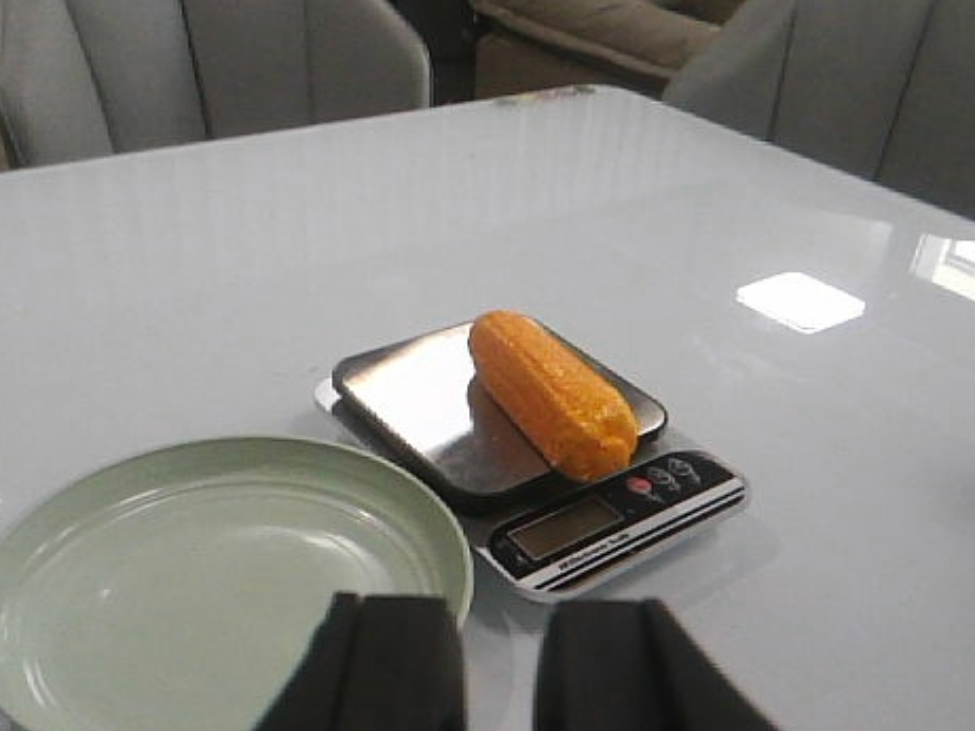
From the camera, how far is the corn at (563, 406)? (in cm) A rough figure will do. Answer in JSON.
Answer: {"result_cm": 47}
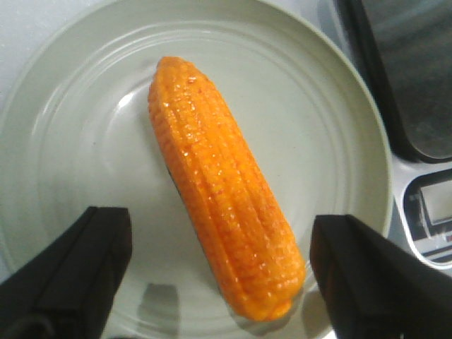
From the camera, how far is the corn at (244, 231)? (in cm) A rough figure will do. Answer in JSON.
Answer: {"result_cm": 15}
